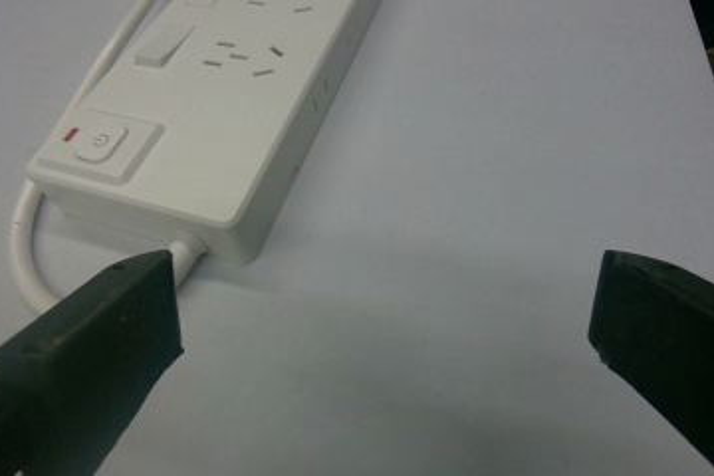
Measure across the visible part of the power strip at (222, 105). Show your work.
Actual size: about 9.0 cm
Opposite edges: (121, 56), (308, 148)
Size in the image = sqrt((308 - 121)^2 + (148 - 56)^2) = 208 px
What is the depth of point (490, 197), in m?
0.166
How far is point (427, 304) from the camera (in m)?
0.145
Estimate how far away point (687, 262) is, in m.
0.147
